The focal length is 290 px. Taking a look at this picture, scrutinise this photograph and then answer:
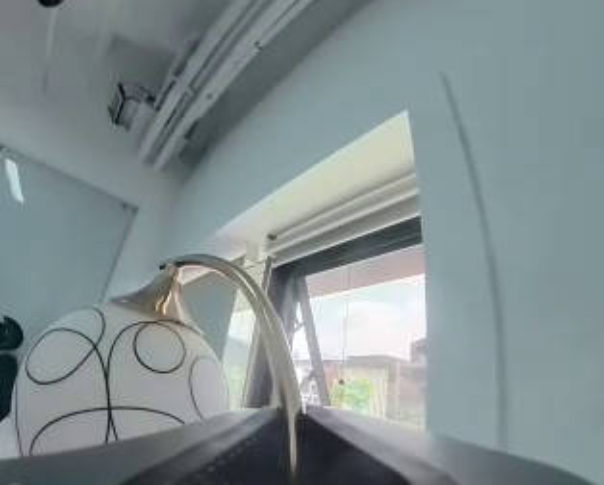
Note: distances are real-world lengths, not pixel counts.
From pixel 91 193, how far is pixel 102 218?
218 millimetres

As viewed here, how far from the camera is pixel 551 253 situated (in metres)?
0.299

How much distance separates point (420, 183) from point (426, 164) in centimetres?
4.3

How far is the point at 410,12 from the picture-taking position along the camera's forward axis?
2.632ft

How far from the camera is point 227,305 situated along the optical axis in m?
1.145

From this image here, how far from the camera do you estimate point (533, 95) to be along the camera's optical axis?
39.1cm

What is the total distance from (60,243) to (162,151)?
3.360 feet

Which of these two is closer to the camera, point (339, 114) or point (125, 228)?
point (339, 114)

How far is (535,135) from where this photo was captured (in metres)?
0.369

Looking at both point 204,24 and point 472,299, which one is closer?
point 472,299

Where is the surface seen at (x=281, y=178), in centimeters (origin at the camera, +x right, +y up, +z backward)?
(-6.3, 20.3, -90.4)

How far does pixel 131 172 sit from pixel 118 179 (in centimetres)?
13.2

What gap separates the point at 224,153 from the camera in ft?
5.560

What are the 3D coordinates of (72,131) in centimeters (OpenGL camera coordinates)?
(-180.0, 89.6, -189.1)

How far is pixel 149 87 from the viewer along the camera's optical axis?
2354 mm

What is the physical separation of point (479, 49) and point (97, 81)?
110.84 inches

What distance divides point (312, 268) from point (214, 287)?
524 mm

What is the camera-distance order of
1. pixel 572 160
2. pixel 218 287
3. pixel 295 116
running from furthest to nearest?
pixel 218 287, pixel 295 116, pixel 572 160

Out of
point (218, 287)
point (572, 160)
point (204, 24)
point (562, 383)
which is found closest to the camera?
point (562, 383)

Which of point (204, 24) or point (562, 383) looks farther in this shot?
point (204, 24)

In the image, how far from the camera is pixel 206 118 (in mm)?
2316

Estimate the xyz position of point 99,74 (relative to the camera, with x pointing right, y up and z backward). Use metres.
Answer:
(-1.764, 1.496, -2.078)

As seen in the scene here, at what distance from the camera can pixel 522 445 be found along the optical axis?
229 mm
